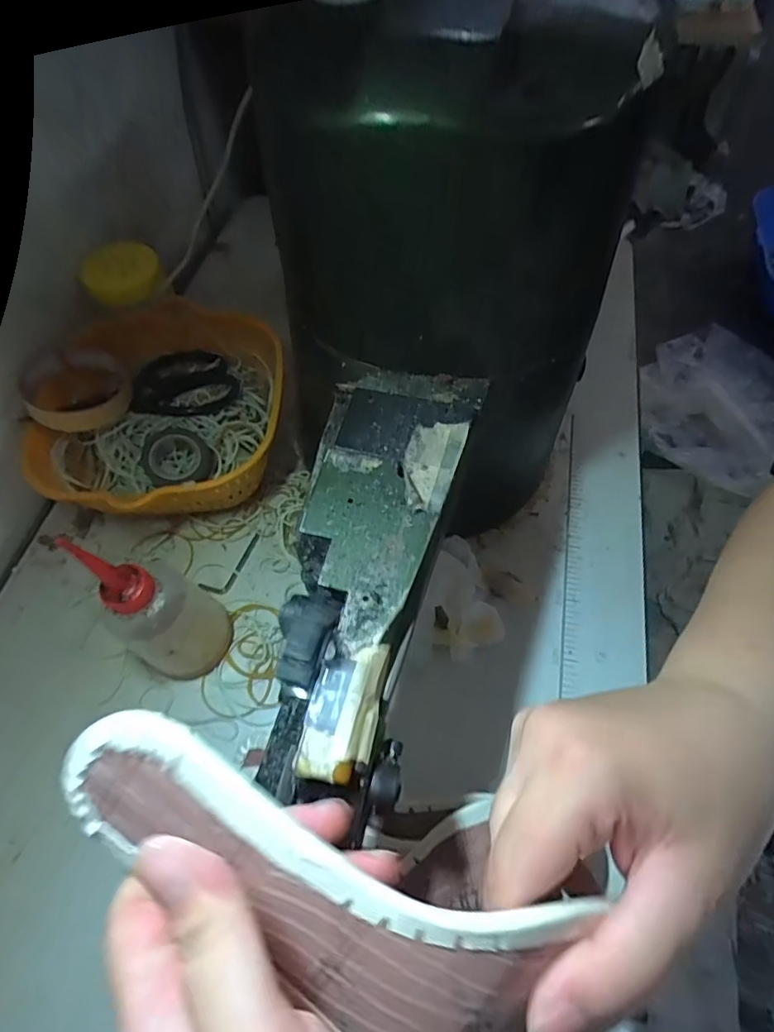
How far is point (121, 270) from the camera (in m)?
0.51
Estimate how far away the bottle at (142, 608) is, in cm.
36.2
